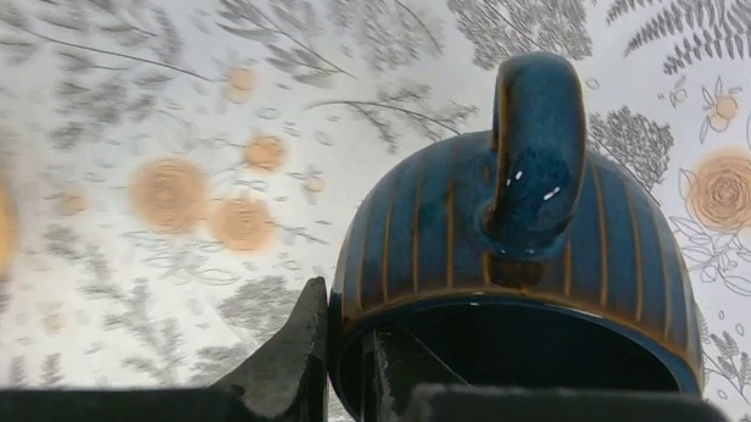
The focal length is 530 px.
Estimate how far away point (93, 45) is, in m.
0.265
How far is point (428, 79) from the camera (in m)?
0.265
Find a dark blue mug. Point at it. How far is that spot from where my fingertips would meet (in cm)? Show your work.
Where the fingertips would meet: pixel (347, 290), depth: about 14.9 cm
Dark blue mug: pixel (511, 256), depth: about 9.9 cm
Forward = object depth - fingertip depth = 9.9 - 14.9 = -5.0 cm
Right of the fingertips: about 3.1 cm
Down from the fingertips: about -1.2 cm
Distance = sqrt(forward^2 + right^2 + down^2) = sqrt((-5.0)^2 + 3.1^2 + (-1.2)^2) = 6.0 cm
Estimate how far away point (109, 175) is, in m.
0.273
